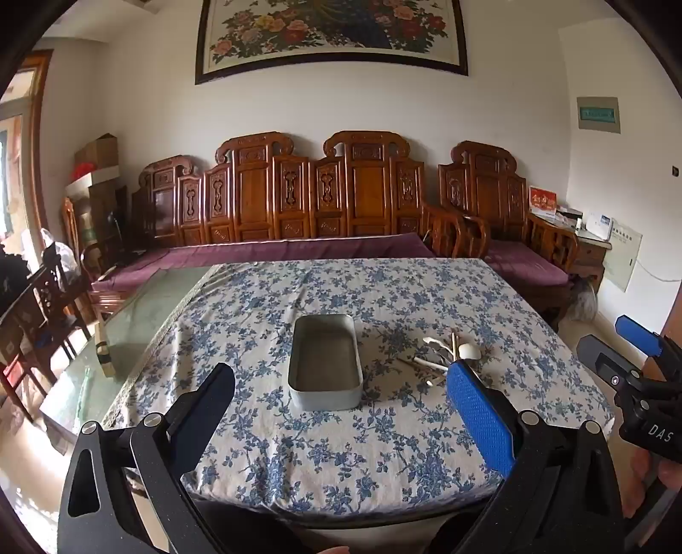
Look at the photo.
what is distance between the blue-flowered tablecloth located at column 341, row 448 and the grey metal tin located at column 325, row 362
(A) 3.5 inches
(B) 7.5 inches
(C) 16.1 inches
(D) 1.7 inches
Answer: (B)
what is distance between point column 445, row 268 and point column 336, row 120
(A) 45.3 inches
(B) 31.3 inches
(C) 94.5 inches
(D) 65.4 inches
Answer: (A)
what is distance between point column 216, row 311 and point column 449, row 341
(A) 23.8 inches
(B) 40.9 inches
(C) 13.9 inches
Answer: (A)
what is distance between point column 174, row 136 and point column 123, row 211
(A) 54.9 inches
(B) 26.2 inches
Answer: (B)
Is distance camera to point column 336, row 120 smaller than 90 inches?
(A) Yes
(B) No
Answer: (A)
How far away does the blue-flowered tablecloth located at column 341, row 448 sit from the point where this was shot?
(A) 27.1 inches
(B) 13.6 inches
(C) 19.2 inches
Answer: (B)
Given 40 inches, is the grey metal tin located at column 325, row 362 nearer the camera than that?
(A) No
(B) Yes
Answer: (B)
